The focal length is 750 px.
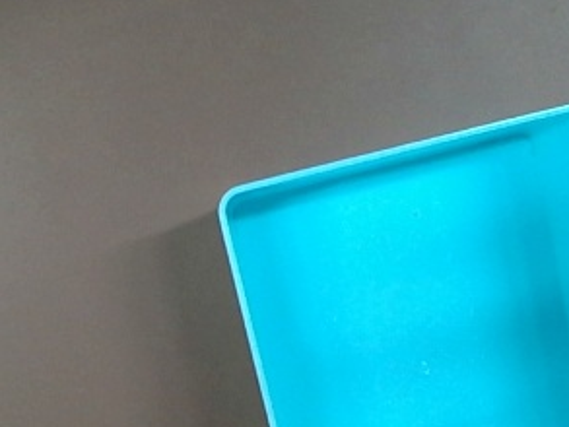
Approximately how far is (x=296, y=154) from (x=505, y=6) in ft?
0.589

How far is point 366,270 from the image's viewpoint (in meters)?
0.549

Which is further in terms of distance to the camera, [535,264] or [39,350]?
[535,264]

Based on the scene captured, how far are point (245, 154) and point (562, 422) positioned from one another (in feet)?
0.993

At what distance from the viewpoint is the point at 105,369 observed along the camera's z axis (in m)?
0.531

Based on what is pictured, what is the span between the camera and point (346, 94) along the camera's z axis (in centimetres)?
55.0

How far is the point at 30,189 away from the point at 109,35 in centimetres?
12.3

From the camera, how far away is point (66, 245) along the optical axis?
52.7cm

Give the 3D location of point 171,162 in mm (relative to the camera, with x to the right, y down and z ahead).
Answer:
(-81, -36, 536)

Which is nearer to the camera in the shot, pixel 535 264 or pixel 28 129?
pixel 28 129

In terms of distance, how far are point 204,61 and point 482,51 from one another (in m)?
0.196

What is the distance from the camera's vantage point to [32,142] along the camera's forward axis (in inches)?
20.64

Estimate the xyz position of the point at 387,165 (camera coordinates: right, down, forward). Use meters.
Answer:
(0.071, -0.033, 0.548)

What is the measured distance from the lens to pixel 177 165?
0.536 meters

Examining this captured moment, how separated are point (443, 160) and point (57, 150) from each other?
27.5 centimetres

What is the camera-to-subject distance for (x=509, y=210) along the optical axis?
1.839 ft

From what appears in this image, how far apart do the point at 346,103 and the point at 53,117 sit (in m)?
0.209

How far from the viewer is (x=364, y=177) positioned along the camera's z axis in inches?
21.57

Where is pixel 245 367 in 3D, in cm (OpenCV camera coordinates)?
(-2.9, 11.2, 54.2)

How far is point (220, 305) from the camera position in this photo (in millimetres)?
540
